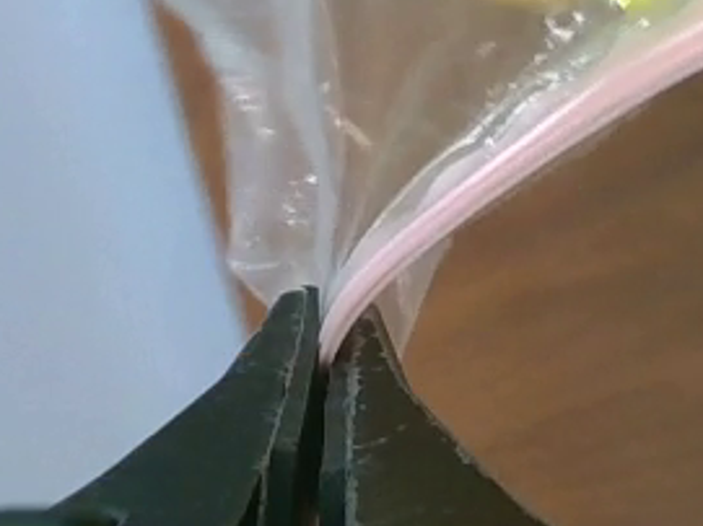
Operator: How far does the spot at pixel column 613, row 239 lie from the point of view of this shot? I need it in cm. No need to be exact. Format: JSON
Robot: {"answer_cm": 21}
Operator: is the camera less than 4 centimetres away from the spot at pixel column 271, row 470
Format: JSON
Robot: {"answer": false}
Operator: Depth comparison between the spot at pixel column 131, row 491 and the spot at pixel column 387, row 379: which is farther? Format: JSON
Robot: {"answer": "spot at pixel column 387, row 379"}
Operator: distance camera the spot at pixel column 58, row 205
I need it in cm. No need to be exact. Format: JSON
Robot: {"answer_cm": 35}
